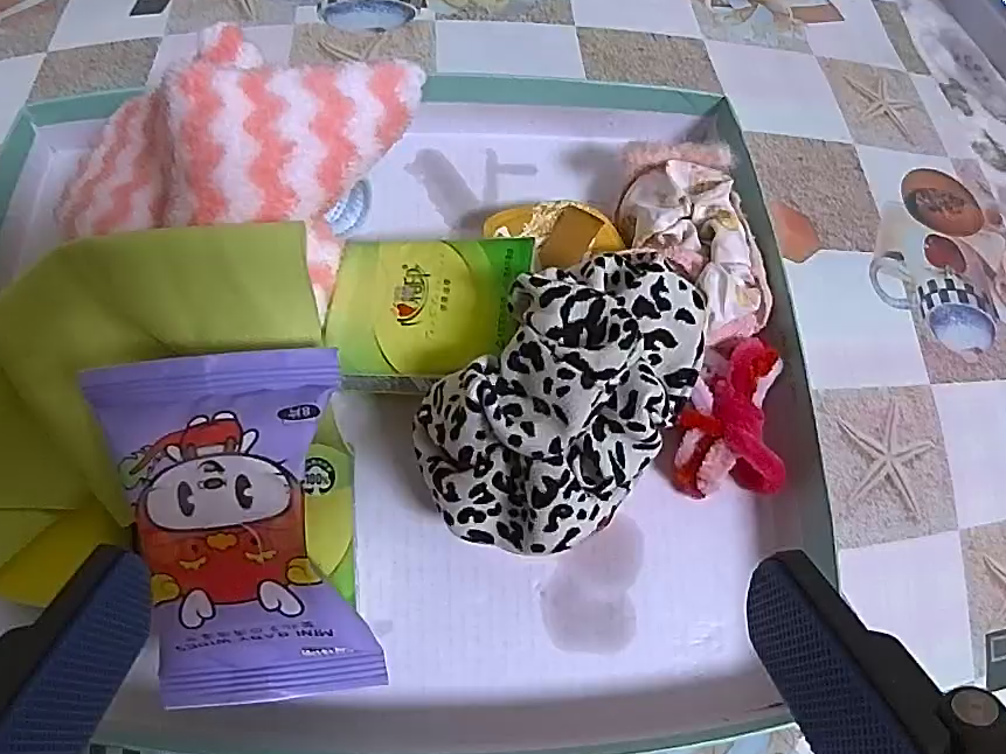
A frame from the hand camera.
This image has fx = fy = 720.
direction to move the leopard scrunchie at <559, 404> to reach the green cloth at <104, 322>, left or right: left
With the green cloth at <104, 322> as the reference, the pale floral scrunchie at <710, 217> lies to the right in the picture.
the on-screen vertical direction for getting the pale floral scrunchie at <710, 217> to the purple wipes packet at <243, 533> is down
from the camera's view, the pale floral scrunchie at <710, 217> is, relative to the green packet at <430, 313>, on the right.
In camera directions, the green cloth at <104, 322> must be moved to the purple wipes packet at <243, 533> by 1.9 inches right, 1.8 inches down and 1.2 inches back.
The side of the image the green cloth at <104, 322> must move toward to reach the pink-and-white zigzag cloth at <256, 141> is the right.
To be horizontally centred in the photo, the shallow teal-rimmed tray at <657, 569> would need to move left.
